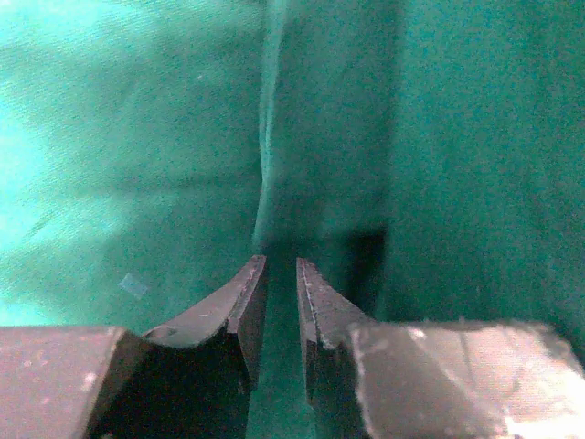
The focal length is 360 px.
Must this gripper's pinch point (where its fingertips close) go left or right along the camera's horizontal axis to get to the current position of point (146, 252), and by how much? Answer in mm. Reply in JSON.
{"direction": "left", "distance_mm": 47}

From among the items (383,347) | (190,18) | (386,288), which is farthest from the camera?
(386,288)

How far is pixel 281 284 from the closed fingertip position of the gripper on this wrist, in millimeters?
9

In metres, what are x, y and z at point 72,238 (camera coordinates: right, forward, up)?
(-0.070, 0.111, -0.004)

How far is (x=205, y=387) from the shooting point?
0.188 ft

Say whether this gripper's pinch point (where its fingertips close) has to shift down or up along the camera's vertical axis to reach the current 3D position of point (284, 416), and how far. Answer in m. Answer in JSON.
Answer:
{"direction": "down", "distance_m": 0.071}

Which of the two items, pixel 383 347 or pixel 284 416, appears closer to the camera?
pixel 383 347

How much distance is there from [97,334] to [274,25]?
0.125 m

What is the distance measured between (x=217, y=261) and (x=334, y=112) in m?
0.074

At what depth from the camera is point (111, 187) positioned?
0.372 ft

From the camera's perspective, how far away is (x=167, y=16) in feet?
0.358

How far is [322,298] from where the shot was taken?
0.096m

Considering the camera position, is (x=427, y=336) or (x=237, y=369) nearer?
(x=427, y=336)

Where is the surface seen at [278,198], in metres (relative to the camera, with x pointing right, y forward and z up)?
(-0.007, 0.141, 0.010)

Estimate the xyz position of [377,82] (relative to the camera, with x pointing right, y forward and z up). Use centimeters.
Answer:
(3.2, 14.0, 5.6)

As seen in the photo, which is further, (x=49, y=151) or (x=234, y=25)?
(x=234, y=25)

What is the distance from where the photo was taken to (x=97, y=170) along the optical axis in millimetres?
110

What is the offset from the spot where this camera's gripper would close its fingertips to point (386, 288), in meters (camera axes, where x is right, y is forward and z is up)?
(0.046, 0.009, -0.012)

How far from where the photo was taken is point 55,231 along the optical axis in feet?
0.353

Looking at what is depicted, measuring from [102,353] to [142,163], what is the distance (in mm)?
95

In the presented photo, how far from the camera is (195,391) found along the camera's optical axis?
5.6 cm

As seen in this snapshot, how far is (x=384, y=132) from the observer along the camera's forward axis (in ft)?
0.476

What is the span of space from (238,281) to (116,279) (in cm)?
4.5

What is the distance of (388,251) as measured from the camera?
6.12 inches

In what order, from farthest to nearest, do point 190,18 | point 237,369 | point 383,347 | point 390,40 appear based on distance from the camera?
point 390,40
point 190,18
point 237,369
point 383,347

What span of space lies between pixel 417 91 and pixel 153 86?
0.095m

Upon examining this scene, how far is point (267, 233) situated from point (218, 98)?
5.4cm
